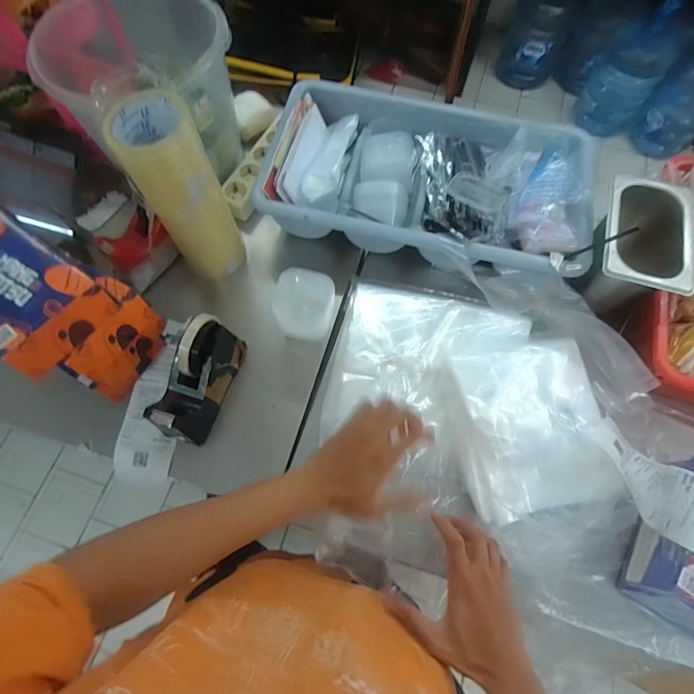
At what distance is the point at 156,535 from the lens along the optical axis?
0.368 meters

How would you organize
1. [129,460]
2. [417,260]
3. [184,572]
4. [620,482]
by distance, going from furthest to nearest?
[417,260] > [129,460] > [620,482] > [184,572]

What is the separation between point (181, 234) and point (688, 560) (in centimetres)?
71.1

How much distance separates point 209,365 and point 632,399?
59.3 cm

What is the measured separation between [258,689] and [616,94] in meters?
2.477

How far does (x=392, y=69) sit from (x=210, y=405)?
221.0 cm

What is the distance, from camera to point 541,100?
212.4cm

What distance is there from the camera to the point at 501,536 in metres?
0.512

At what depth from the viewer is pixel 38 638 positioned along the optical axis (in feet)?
0.900

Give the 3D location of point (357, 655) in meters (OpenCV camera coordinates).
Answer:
(0.009, 0.246, 0.328)

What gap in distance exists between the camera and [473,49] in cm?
216.9

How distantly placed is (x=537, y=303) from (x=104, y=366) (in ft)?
2.038

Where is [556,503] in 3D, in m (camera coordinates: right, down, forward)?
(0.264, 0.197, 0.516)

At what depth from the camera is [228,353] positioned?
56.8 centimetres

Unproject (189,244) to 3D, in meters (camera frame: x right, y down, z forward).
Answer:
(-0.225, -0.147, 0.586)

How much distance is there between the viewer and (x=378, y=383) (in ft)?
1.936

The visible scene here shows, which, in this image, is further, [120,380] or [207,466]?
[207,466]

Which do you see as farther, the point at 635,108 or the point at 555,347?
the point at 635,108

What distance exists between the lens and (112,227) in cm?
62.7

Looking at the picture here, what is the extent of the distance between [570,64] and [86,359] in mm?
2527

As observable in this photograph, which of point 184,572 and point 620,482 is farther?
point 620,482

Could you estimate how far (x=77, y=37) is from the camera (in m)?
0.661

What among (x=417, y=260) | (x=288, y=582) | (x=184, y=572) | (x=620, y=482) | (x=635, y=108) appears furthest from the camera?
(x=635, y=108)
